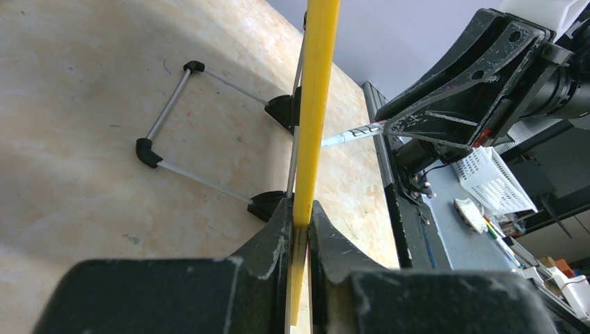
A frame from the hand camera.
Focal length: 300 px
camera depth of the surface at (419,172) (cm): 60
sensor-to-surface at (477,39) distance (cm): 23
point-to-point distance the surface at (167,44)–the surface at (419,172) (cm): 50
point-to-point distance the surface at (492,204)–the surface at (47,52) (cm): 106
